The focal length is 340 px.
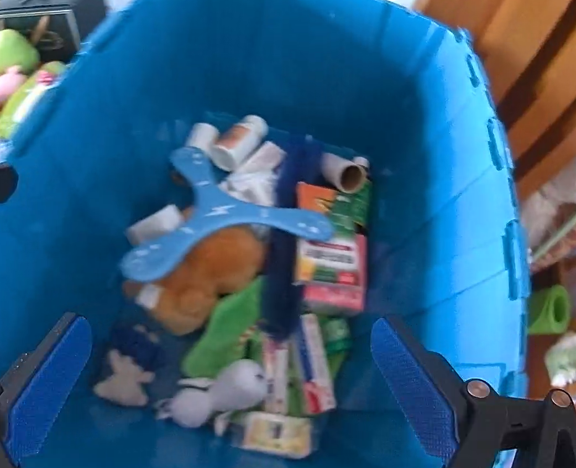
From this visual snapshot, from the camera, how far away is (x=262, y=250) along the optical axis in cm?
40.5

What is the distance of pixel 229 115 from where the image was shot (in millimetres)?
526

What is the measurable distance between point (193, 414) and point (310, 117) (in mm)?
436

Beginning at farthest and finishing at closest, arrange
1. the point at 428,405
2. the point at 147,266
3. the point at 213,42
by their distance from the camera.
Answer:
the point at 213,42 → the point at 147,266 → the point at 428,405

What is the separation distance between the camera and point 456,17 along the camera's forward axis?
0.39 metres

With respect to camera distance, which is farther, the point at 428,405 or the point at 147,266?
the point at 147,266

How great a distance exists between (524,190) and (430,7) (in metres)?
0.46

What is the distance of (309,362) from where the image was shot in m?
0.37

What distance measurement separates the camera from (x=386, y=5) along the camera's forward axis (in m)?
0.33

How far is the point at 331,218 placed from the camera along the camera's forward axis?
1.391 feet

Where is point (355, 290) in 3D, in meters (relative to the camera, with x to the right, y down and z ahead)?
(0.080, 0.066, 0.391)

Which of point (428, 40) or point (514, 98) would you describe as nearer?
point (428, 40)

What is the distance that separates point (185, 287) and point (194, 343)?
0.07 m

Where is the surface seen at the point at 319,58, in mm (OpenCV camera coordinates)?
(49, -235, 415)

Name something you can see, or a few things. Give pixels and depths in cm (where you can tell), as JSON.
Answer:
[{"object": "three-armed blue boomerang", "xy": [222, 221], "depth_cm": 37.6}, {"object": "dark gift box", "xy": [45, 10], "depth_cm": 41.5}, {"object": "deep blue bin", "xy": [139, 60]}, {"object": "brown plush", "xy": [205, 276], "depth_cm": 37.6}, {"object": "dark blue brush", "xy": [286, 237], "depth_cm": 41.1}]

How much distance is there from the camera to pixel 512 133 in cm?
52.6

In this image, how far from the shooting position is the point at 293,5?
0.35m

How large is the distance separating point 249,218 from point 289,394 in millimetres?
206
